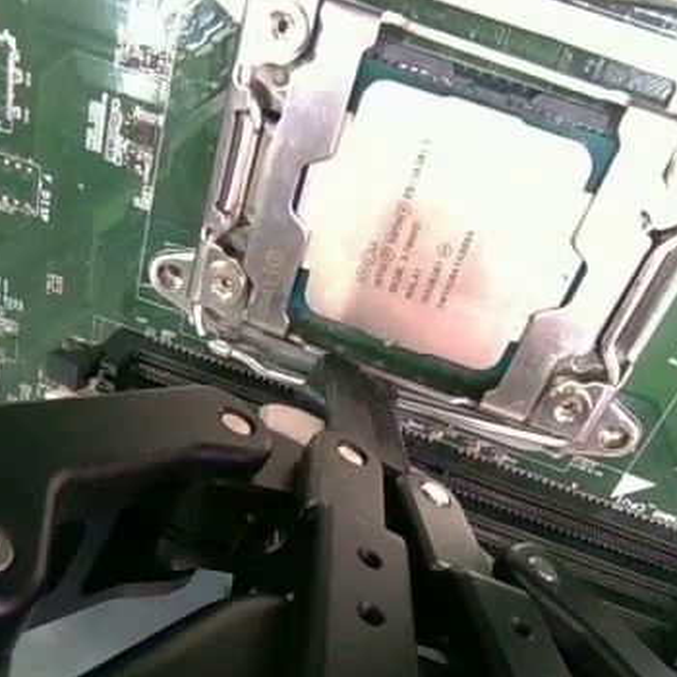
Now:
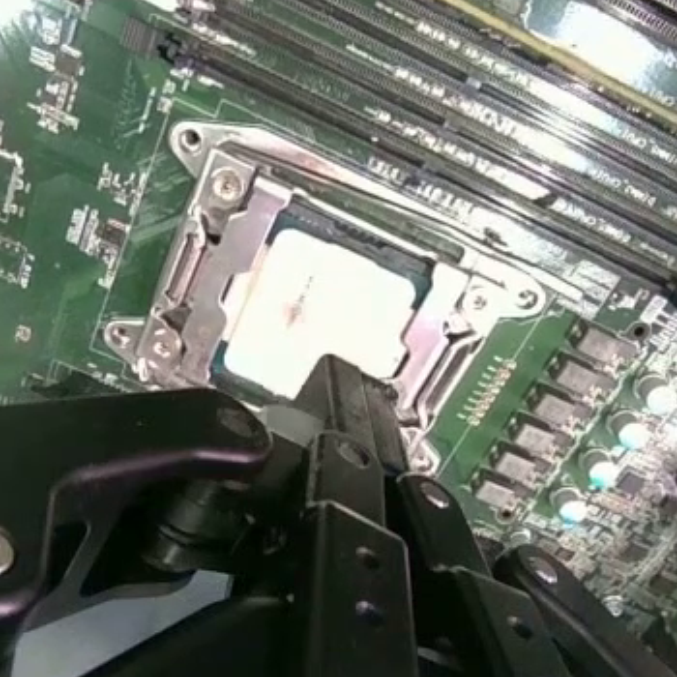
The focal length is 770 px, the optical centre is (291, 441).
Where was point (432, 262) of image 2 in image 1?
[619, 109]
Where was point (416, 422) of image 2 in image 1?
[602, 374]
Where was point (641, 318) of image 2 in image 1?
out of view
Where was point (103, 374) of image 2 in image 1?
[158, 331]
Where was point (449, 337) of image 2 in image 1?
[652, 235]
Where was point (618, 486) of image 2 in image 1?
out of view
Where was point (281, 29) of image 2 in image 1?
out of view
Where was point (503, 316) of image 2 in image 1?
out of view
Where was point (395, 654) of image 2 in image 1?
on the gripper
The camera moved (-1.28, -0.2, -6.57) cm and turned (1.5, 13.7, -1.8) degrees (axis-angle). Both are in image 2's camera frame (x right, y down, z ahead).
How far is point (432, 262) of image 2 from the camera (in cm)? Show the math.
In image 1: (619, 109)
Lens distortion: small
Corrected for the turn = (619, 109) rotated by (-1.5, -13.7, 1.8) degrees = (425, 161)
Disparity in y = 161 - 262 = -101 px
Pixels from centre = 161 - 441 = -280 px
Depth = (focal length × move down - pixels from centre × move ahead) / disparity = (770 × (-0.2) - (-280) × (-6.57)) / (-101) = (-154 - 1839.6) / (-101) = -1993.6 / (-101) = 19.7 cm
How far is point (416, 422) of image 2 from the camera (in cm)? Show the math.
In image 1: (602, 374)
Lens distortion: small
Corrected for the turn = (602, 374) rotated by (-1.5, -13.7, 1.8) degrees = (404, 404)
Disparity in y = 404 - 422 = -18 px
Pixels from centre = 404 - 441 = -37 px
Depth = (focal length × move down - pixels from centre × move ahead) / disparity = (770 × (-0.2) - (-37) × (-6.57)) / (-18) = (-154 - 243.09) / (-18) = -397.09 / (-18) = 22.1 cm
